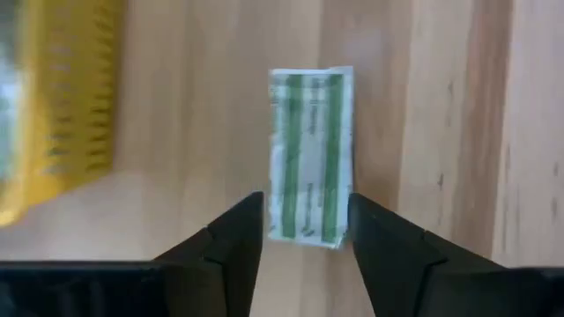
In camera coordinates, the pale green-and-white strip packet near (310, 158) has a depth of 141mm.
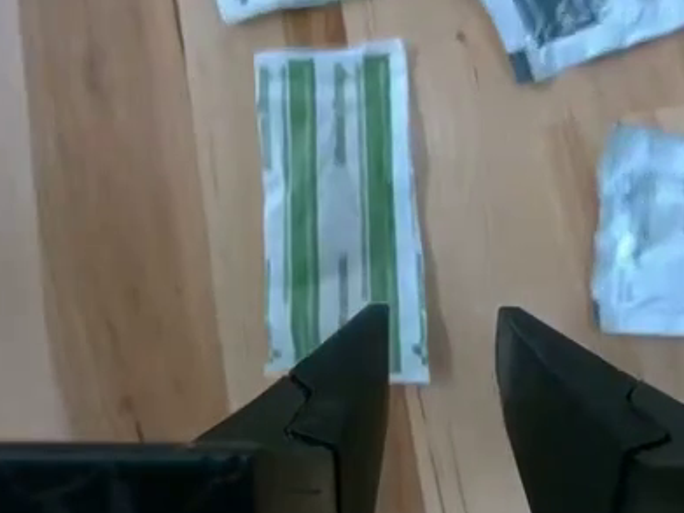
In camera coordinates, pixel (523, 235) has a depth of 143mm.
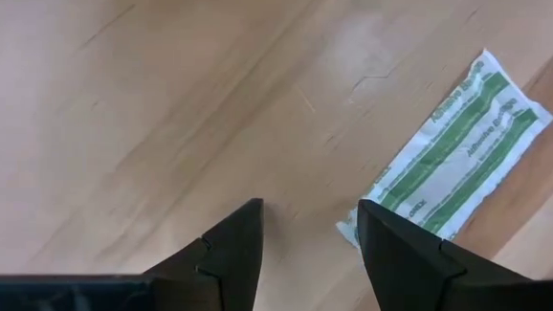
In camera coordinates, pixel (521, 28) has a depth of 110mm.
